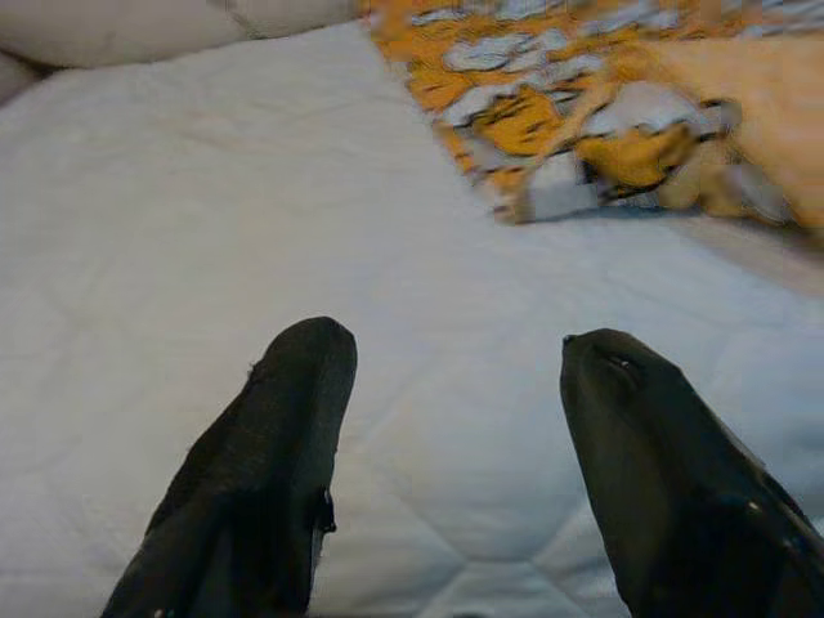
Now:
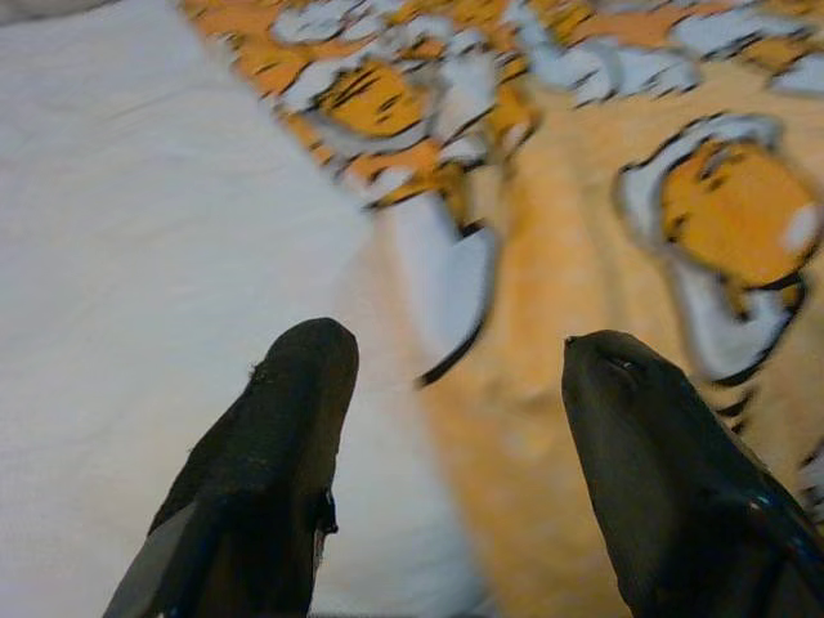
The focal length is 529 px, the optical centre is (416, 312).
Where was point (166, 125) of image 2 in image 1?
[342, 127]
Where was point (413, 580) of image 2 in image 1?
[469, 518]
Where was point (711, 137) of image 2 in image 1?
out of view
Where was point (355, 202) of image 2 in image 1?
[487, 207]
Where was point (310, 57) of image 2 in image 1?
[473, 82]
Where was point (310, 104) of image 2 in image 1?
[465, 121]
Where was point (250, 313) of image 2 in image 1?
[379, 279]
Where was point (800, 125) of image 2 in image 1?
out of view
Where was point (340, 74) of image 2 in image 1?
[497, 98]
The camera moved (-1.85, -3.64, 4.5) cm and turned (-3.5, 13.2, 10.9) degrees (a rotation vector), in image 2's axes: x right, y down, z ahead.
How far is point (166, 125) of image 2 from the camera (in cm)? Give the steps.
Match in image 1: (342, 127)
Lens distortion: small
With the camera's turn undone = (342, 127) rotated by (3.5, -13.2, -10.9) degrees = (167, 107)
Shift in y = 107 - 125 = -18 px
Pixels from centre = 107 - 312 = -205 px
Depth = (focal length * move down - pixels from centre * move ahead) / shift = (529 * (-3.64) - (-205) * 4.5) / (-18) = (-1925.56 - (-922.5)) / (-18) = -1003.06 / (-18) = 55.7 cm
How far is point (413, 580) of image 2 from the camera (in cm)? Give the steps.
Match in image 1: (469, 518)
Lens distortion: small
With the camera's turn undone = (469, 518) rotated by (3.5, -13.2, -10.9) degrees = (382, 479)
Shift in y = 479 - 580 = -101 px
Pixels from centre = 479 - 312 = 167 px
Depth = (focal length * move down - pixels from centre * move ahead) / shift = (529 * (-3.64) - 167 * 4.5) / (-101) = (-1925.56 - 751.5) / (-101) = -2677.06 / (-101) = 26.5 cm
